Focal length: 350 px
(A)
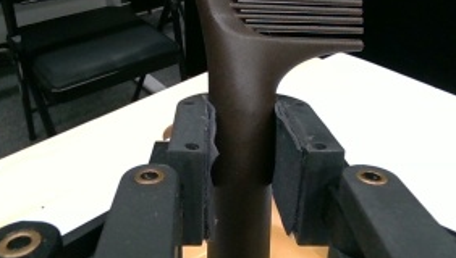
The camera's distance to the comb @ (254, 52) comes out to 97 mm.
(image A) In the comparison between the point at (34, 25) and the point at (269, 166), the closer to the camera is the point at (269, 166).
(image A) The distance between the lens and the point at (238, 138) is 100 mm.
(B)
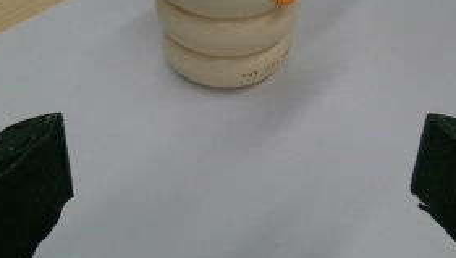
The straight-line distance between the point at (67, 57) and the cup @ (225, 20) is 151 mm.
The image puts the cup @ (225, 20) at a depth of 215 mm.
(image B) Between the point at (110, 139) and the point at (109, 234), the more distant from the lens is the point at (110, 139).
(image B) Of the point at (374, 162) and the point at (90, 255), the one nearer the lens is the point at (90, 255).
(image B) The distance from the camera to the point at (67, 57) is 287 mm.
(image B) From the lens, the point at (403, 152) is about 240 mm away.
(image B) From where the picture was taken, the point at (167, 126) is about 247 mm away.
